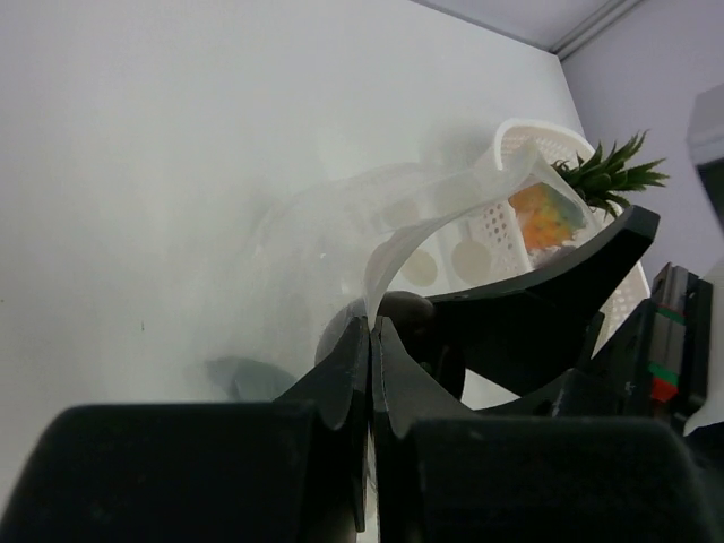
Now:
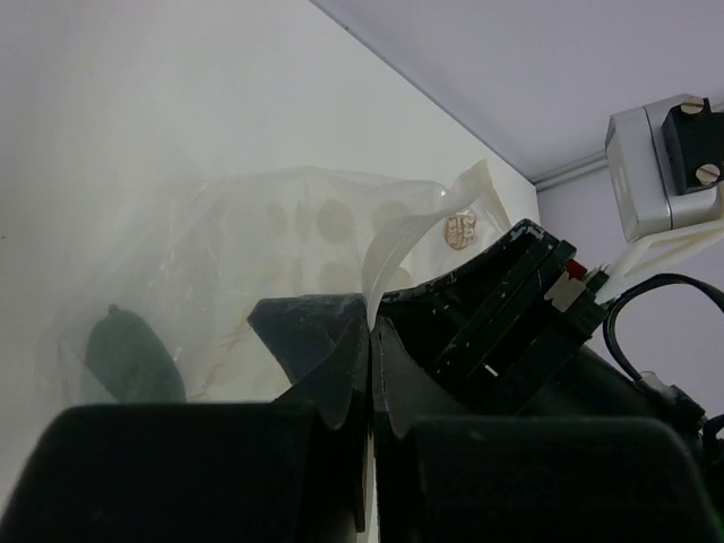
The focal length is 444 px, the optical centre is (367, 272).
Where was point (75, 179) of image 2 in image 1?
[48, 222]
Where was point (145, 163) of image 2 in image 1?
[111, 182]
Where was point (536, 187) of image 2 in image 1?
[559, 55]
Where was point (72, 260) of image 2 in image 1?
[72, 300]
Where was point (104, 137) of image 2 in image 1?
[62, 170]
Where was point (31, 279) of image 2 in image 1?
[40, 330]
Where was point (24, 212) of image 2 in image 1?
[11, 270]
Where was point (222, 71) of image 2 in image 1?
[161, 55]
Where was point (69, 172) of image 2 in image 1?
[40, 217]
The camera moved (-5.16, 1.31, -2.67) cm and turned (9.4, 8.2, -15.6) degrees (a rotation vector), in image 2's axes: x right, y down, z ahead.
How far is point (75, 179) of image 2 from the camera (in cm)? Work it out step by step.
In image 1: (48, 222)
Lens distortion: small
Corrected for the turn = (48, 222) rotated by (-9.4, -8.2, 15.6) degrees = (-31, 191)
Disparity in x = -31 - 75 = -106 px
Pixels from centre = -31 - 367 = -398 px
Depth = (focal length × move right - pixels from centre × move ahead) / disparity = (444 × (-5.16) - (-398) × (-2.67)) / (-106) = (-2291.04 - 1062.66) / (-106) = -3353.7 / (-106) = 31.6 cm
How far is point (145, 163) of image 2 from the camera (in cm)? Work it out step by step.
In image 1: (111, 182)
Lens distortion: small
Corrected for the turn = (111, 182) rotated by (-9.4, -8.2, 15.6) degrees = (57, 173)
Disparity in x = 57 - 145 = -88 px
Pixels from centre = 57 - 367 = -310 px
Depth = (focal length × move right - pixels from centre × move ahead) / disparity = (444 × (-5.16) - (-310) × (-2.67)) / (-88) = (-2291.04 - 827.7) / (-88) = -3118.74 / (-88) = 35.4 cm
